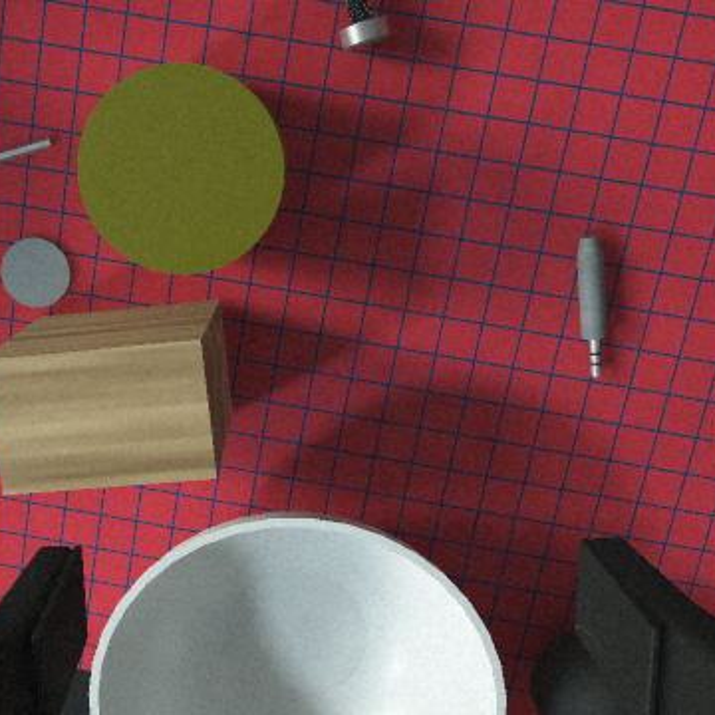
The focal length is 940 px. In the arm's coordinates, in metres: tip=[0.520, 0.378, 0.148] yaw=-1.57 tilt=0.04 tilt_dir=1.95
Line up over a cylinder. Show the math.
Cylinder: at (181, 167)
Where the gripper would land: (315, 360)
Error right in the image ~ -0.038 m
Error up in the image ~ 0.069 m
Image right, in the arm's axes = (cos(yaw), sin(yaw)) = (cos(-1.57), sin(-1.57)) = (0.001, -1.000)
Image up, in the arm's axes = (-sin(yaw), cos(yaw)) = (1.000, 0.001)
Move = error right * image right + error up * image up = -0.038 * (0.001, -1.000) + 0.069 * (1.000, 0.001) = (0.069, 0.038) m
Target = tip + move = (0.520, 0.378) + (0.069, 0.038) = (0.589, 0.416) m
Length of the move = sqrt(0.069**2 + 0.038**2) = 0.079 m
Already lined up (within 0.02 m)? 0.079 >= 0.02, so no
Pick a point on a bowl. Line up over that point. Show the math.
Bowl: at (294, 628)
Where the gripper would land: (315, 360)
Error right in the image ~ -0.009 m
Error up in the image ~ -0.102 m
Image right, in the arm's axes = (cos(yaw), sin(yaw)) = (cos(-1.57), sin(-1.57)) = (0.001, -1.000)
Image up, in the arm's axes = (-sin(yaw), cos(yaw)) = (1.000, 0.001)
Move = error right * image right + error up * image up = -0.009 * (0.001, -1.000) + (-0.102) * (1.000, 0.001) = (-0.102, 0.009) m
Target = tip + move = (0.520, 0.378) + (-0.102, 0.009) = (0.418, 0.387) m
Length of the move = sqrt((-0.102)**2 + 0.009**2) = 0.102 m
Already lined up (within 0.02 m)? 0.102 >= 0.02, so no
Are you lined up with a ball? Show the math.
Ball: at (571, 682)
Where the gripper would land: (315, 360)
Error right in the image ~ 0.084 m
Error up in the image ~ -0.104 m
Image right, in the arm's axes = (cos(yaw), sin(yaw)) = (cos(-1.57), sin(-1.57)) = (0.001, -1.000)
Image up, in the arm's axes = (-sin(yaw), cos(yaw)) = (1.000, 0.001)
Move = error right * image right + error up * image up = 0.084 * (0.001, -1.000) + (-0.104) * (1.000, 0.001) = (-0.104, -0.084) m
Target = tip + move = (0.520, 0.378) + (-0.104, -0.084) = (0.416, 0.294) m
Length of the move = sqrt((-0.104)**2 + (-0.084)**2) = 0.134 m
Lined up (within 0.02 m)? 0.134 >= 0.02, so no
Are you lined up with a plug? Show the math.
Plug: at (592, 298)
Where the gripper would land: (315, 360)
Error right in the image ~ 0.091 m
Error up in the image ~ 0.022 m
Image right, in the arm's axes = (cos(yaw), sin(yaw)) = (cos(-1.57), sin(-1.57)) = (0.001, -1.000)
Image up, in the arm's axes = (-sin(yaw), cos(yaw)) = (1.000, 0.001)
Move = error right * image right + error up * image up = 0.091 * (0.001, -1.000) + 0.022 * (1.000, 0.001) = (0.022, -0.091) m
Target = tip + move = (0.520, 0.378) + (0.022, -0.091) = (0.542, 0.287) m
Length of the move = sqrt(0.022**2 + (-0.091)**2) = 0.094 m
Lined up (within 0.02 m)? 0.094 >= 0.02, so no
